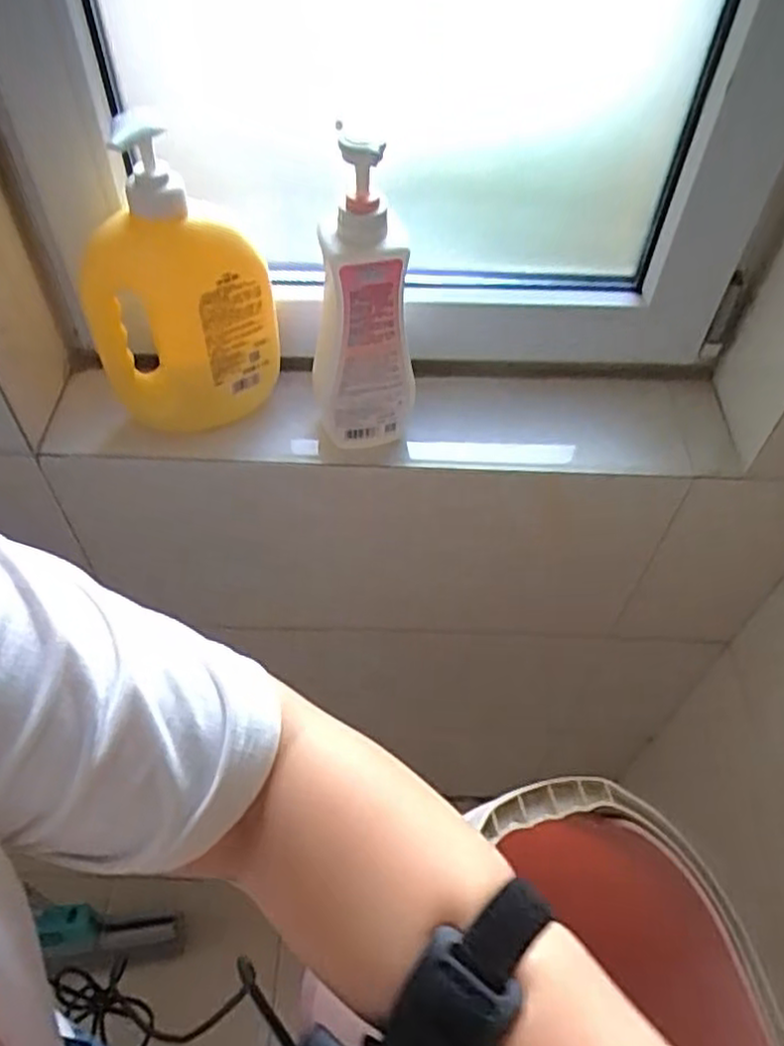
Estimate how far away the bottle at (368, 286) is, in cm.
57.5
